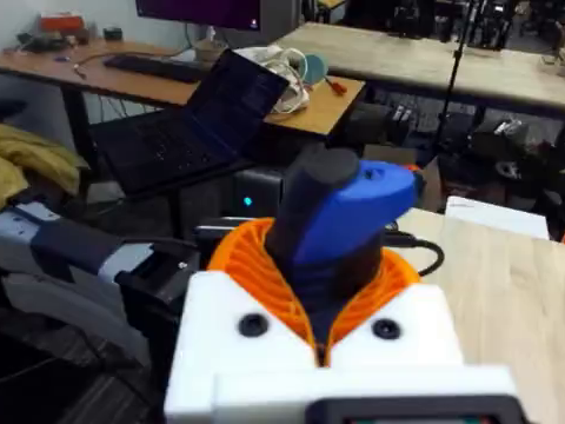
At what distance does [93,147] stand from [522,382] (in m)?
2.322

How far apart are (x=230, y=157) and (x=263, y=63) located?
64.8 cm

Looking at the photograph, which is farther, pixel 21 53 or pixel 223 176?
pixel 21 53

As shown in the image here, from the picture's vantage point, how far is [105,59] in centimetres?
176.4

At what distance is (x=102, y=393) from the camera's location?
4.776 ft

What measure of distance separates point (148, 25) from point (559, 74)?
7.165 ft

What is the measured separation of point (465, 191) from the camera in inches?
82.71

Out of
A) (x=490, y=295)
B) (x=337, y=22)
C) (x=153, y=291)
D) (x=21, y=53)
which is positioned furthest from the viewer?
(x=337, y=22)

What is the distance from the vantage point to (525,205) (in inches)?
81.79

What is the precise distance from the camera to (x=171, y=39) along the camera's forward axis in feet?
8.848

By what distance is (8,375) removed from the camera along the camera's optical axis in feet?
4.898

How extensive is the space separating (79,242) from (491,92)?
177.2 cm

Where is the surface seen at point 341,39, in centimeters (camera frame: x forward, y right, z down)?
(232.9, 32.6, -94.6)

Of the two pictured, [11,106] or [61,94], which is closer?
[11,106]

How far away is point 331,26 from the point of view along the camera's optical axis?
2.588 m

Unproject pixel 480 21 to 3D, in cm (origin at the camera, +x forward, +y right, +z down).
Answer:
(230.4, 109.9, -105.6)

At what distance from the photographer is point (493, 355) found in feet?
1.887

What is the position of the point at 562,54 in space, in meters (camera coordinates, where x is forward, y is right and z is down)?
(1.955, 1.330, -0.750)

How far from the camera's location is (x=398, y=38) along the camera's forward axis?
243.5 cm

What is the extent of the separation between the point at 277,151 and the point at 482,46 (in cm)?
160.9

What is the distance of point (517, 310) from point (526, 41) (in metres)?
4.817

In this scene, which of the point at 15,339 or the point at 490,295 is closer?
the point at 490,295

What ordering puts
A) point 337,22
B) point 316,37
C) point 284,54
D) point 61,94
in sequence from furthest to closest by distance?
1. point 337,22
2. point 316,37
3. point 61,94
4. point 284,54
